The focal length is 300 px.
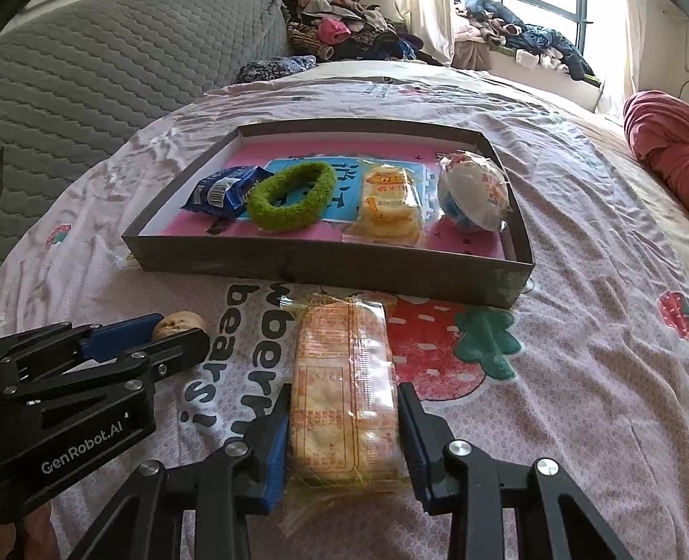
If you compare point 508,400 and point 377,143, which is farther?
point 377,143

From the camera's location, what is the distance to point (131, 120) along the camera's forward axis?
56.5cm

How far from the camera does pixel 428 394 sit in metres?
0.13

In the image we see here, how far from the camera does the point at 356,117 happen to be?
1.269ft

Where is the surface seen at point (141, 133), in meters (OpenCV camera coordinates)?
(-0.439, -0.336, 0.489)

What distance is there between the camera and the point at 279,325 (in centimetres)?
16.8

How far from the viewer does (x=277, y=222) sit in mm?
206

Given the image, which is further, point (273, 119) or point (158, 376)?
point (273, 119)

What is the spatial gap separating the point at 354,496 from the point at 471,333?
10.3cm

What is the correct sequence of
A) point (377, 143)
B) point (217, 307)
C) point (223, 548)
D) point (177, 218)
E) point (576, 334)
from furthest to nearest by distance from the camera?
1. point (377, 143)
2. point (177, 218)
3. point (217, 307)
4. point (576, 334)
5. point (223, 548)

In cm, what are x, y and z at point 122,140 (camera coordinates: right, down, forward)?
(-56.5, -38.0, 55.2)

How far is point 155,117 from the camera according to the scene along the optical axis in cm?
63.8

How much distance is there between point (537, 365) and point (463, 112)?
1.414ft

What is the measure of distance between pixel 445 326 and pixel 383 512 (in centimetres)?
10.1

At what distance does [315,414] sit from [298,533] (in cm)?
5.3

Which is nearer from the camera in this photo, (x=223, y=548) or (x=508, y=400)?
(x=223, y=548)

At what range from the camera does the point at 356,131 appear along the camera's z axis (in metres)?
0.32

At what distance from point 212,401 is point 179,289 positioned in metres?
0.10

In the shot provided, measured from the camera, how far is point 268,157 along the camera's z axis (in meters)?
0.32

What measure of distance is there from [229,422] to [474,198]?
18.9 centimetres

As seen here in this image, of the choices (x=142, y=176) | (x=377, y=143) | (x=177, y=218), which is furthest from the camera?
(x=142, y=176)

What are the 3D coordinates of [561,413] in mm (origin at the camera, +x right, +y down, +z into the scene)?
(108, 63, 108)

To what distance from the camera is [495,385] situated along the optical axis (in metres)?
0.12
